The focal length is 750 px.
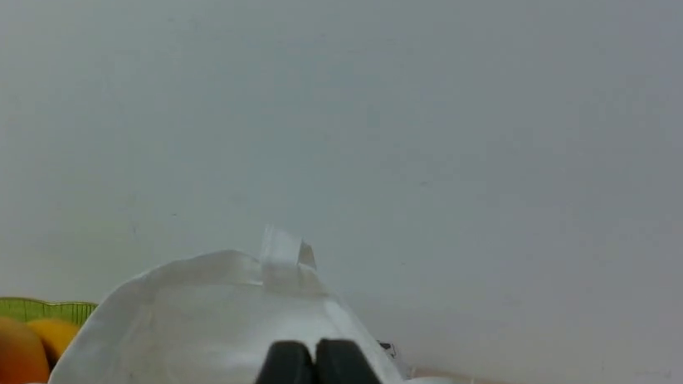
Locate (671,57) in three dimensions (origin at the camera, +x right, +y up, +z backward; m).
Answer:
(0.208, 0.085, -0.501)

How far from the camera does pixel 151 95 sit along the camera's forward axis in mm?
574

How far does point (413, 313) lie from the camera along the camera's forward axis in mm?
616

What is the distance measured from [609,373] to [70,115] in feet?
1.55

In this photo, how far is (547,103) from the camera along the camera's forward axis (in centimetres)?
52.6

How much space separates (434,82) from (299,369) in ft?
1.46

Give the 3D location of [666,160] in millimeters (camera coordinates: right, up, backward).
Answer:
(217, 21, -530)

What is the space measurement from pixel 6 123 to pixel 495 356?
0.44m

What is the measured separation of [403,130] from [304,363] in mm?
452

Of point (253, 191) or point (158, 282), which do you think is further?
point (253, 191)

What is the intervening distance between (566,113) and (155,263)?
35.0 centimetres

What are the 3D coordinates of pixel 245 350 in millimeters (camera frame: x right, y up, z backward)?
(-63, -104, -487)

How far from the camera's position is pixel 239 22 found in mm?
538

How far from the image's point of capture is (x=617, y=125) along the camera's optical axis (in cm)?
52.5

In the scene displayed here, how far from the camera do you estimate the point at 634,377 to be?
607 millimetres

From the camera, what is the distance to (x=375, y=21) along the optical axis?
20.51 inches

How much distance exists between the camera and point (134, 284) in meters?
0.44

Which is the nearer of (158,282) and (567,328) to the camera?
(158,282)

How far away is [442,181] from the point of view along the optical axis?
22.15 inches

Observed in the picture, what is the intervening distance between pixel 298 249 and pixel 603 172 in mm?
226
